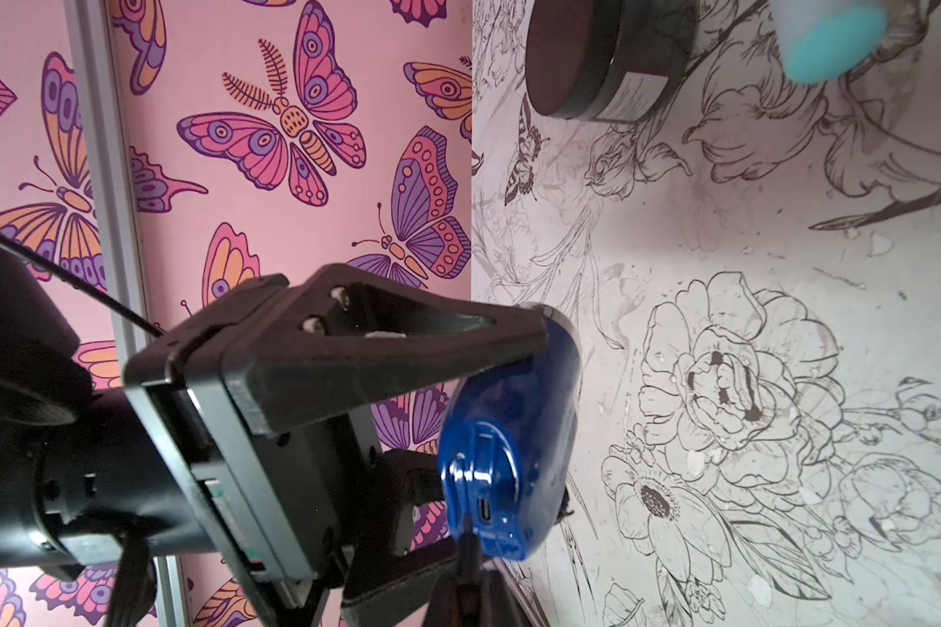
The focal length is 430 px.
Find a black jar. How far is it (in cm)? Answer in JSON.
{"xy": [613, 29], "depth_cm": 19.6}
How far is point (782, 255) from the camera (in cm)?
17.9
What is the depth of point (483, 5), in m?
0.452
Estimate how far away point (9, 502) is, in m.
0.129
